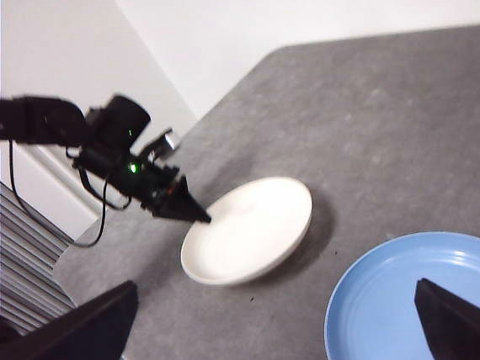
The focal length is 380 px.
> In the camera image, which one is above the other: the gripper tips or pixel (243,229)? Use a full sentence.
Pixel (243,229) appears above the gripper tips in the camera image.
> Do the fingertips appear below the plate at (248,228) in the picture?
Yes.
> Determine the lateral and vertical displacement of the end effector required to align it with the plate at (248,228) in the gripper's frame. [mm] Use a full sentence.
Aligning the claw with the plate at (248,228) in the gripper's frame takes 41 mm left and 168 mm down.
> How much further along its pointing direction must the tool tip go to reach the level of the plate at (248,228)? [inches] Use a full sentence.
To be level with the plate at (248,228), the gripper must still advance 15.8 in.
